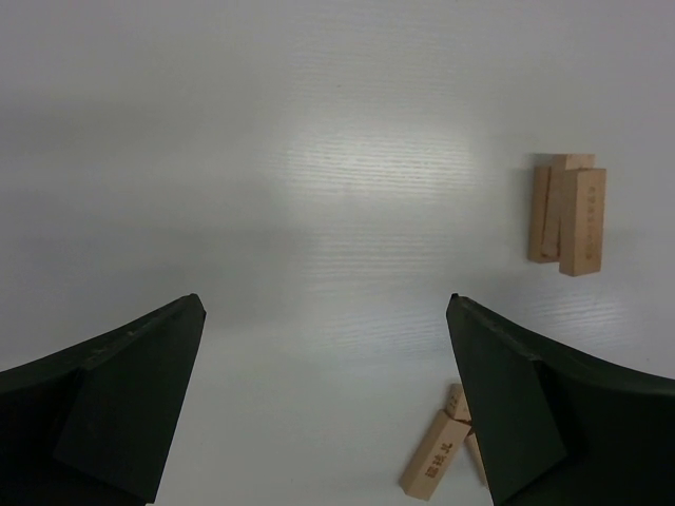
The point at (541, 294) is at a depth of 34.1 cm.
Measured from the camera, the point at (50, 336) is 25.4 cm away.
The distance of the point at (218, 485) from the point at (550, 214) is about 31.8 cm.
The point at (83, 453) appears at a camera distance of 8.1 cm.
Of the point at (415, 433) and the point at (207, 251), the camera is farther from the point at (415, 433).
